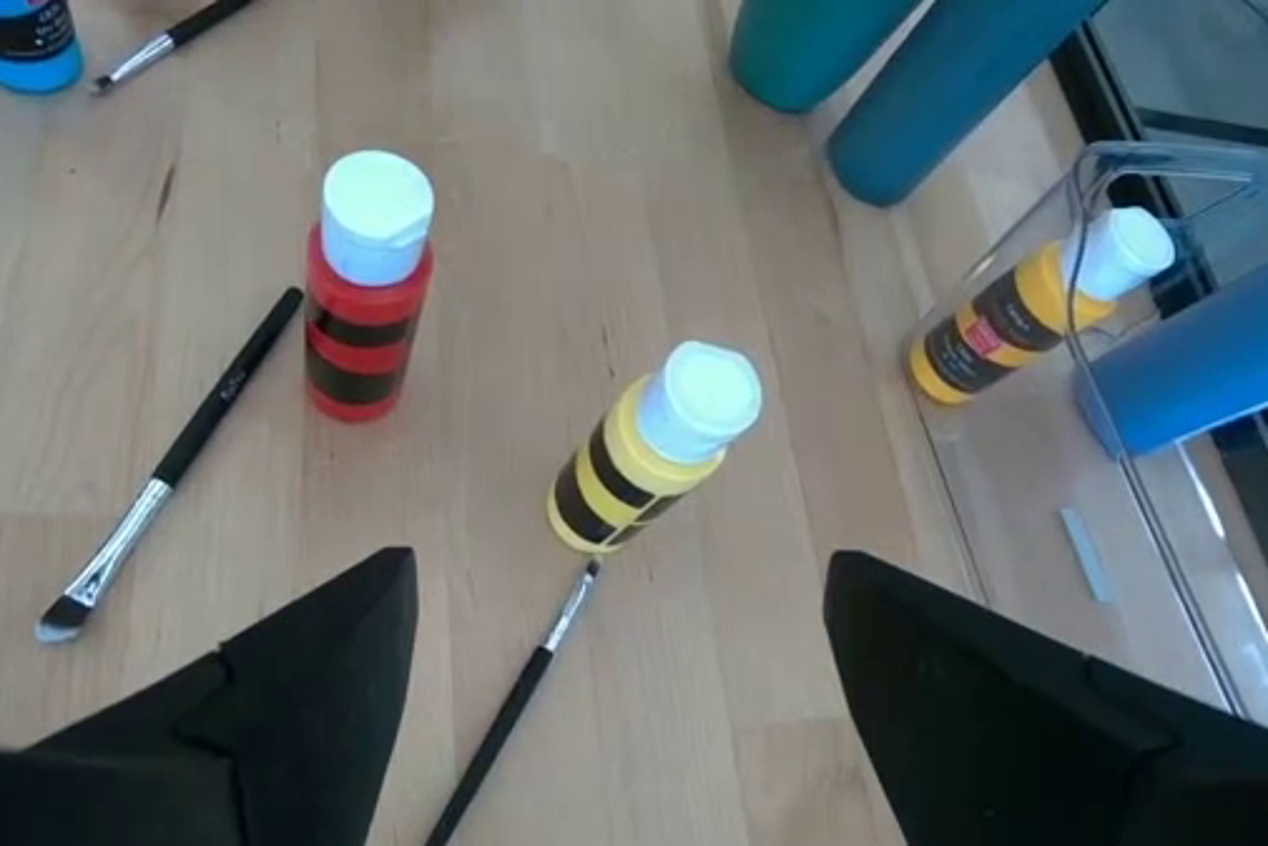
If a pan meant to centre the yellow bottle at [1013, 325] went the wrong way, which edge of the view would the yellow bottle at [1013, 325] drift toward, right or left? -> Right.
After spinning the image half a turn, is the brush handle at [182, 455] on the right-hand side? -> Yes.
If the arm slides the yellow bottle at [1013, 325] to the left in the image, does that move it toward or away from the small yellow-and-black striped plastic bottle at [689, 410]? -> Toward.
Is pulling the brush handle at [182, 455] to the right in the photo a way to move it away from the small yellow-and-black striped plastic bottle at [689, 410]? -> No.
